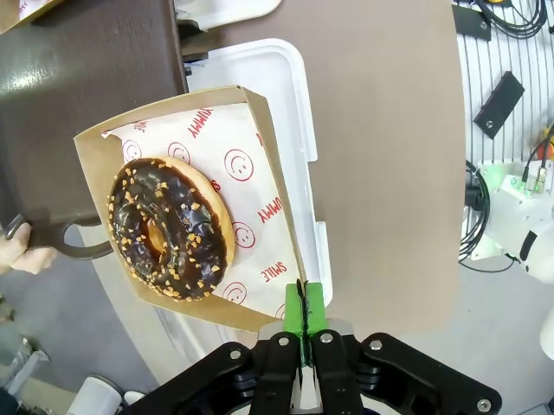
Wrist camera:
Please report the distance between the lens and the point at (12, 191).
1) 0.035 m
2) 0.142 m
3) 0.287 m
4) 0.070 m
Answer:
3
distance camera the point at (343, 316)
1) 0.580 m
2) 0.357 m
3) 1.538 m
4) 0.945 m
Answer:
1
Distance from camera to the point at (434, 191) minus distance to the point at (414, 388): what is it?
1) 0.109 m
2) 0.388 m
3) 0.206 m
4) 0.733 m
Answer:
2
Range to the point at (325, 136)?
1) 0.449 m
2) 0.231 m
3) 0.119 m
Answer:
1
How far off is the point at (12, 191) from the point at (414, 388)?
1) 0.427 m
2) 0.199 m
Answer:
1
